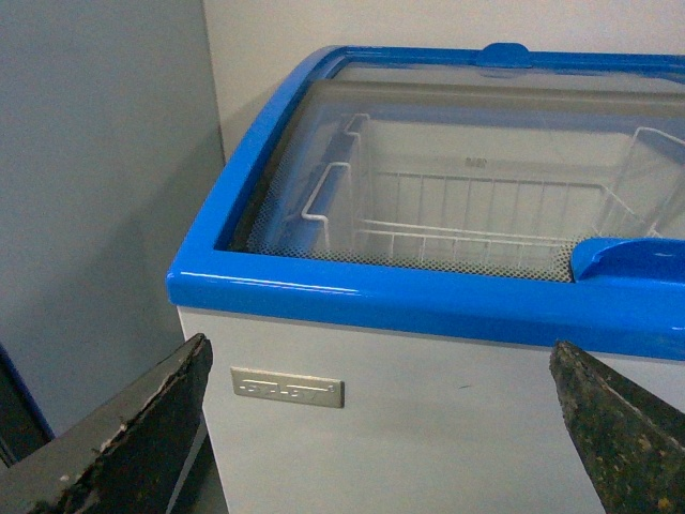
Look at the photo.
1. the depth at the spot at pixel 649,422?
Estimated at 72 millimeters.
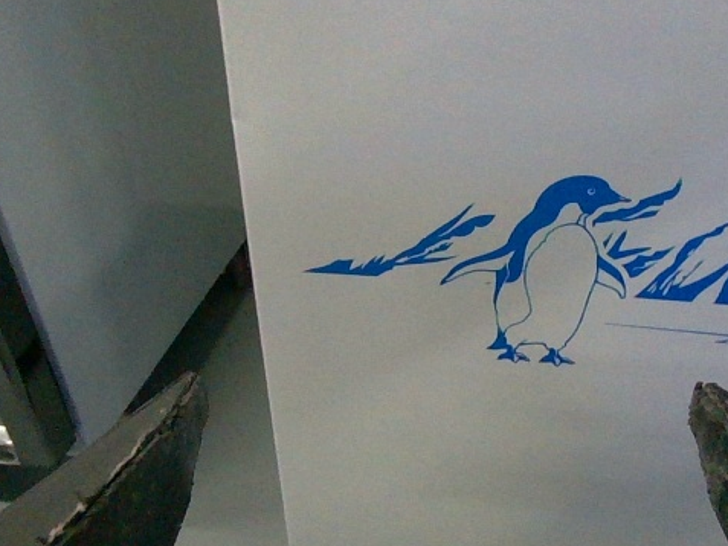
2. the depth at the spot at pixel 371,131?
Estimated at 308 millimeters.
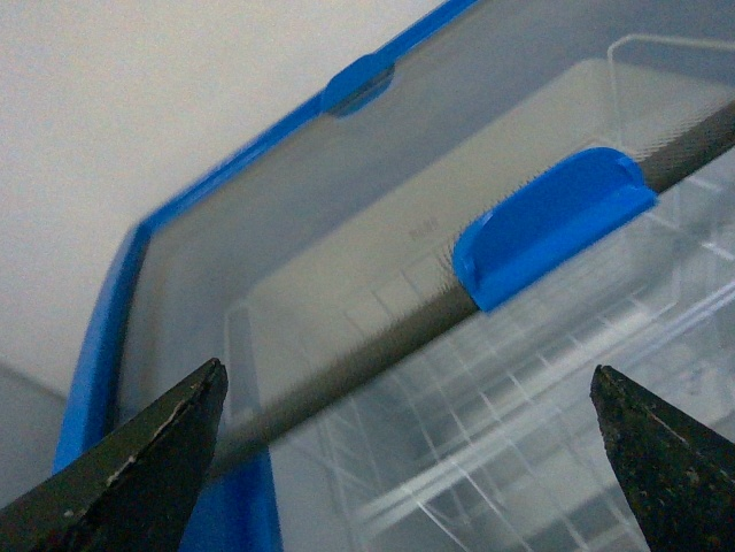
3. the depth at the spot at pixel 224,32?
Estimated at 439 millimeters.
